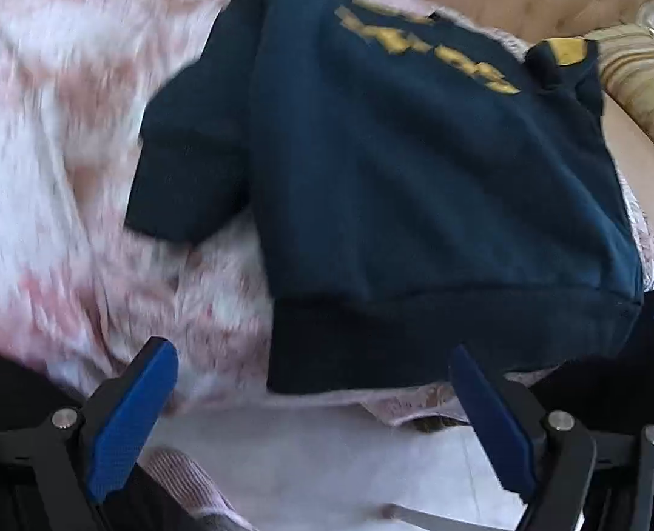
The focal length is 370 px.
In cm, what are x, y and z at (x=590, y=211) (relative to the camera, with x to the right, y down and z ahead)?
(18.0, -3.4, 20.5)

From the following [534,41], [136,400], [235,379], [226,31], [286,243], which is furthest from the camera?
[534,41]

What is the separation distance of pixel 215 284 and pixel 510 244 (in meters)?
0.155

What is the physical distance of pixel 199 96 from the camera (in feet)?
0.537

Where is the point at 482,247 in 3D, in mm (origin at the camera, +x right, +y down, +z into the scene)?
(80, -9, 181)

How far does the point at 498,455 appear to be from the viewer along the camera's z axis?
7.4 centimetres

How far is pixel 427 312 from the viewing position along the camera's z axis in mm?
154

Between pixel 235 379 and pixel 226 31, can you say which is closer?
pixel 235 379

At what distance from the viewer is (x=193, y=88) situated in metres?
0.167

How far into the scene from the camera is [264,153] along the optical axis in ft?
0.479

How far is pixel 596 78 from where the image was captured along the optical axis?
32.1 cm

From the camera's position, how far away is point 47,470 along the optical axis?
0.158 feet

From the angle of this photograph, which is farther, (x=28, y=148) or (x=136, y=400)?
(x=28, y=148)

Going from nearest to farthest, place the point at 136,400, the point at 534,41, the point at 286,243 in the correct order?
1. the point at 136,400
2. the point at 286,243
3. the point at 534,41

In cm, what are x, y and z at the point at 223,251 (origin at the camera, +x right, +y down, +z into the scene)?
(-4.6, -0.6, 16.2)

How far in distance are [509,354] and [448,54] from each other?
10.17 inches

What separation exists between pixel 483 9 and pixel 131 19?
66.1cm

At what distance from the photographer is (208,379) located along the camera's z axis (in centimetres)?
16.2

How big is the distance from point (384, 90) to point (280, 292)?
14.2 cm

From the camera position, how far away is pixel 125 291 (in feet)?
0.508

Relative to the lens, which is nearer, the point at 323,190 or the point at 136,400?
the point at 136,400

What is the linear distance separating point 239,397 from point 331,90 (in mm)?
169

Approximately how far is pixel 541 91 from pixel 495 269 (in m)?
0.283
